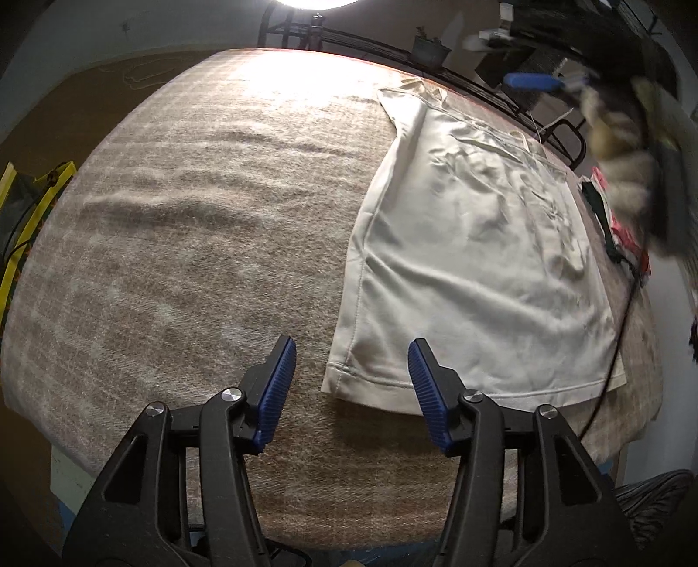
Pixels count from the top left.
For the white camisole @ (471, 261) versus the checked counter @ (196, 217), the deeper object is the white camisole.
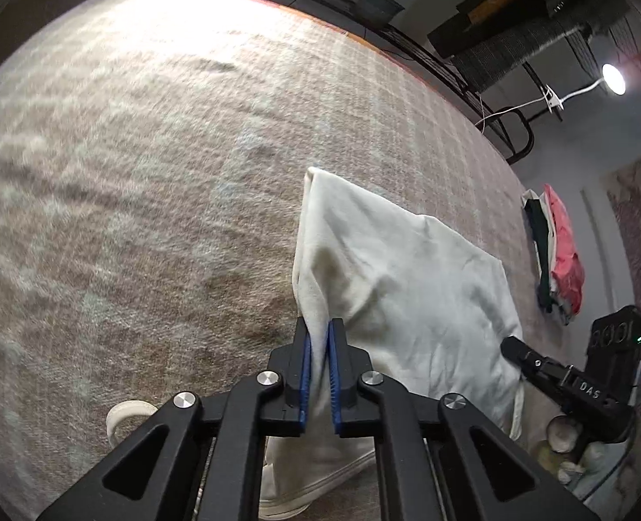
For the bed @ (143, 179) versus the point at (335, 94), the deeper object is the point at (335, 94).
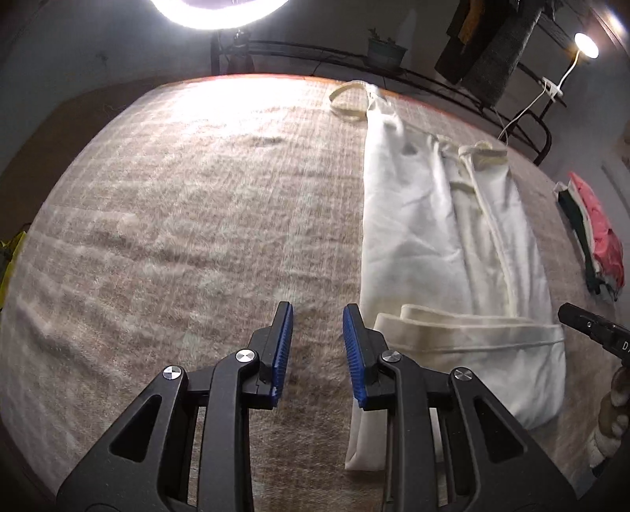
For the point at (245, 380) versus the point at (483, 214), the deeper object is the point at (483, 214).
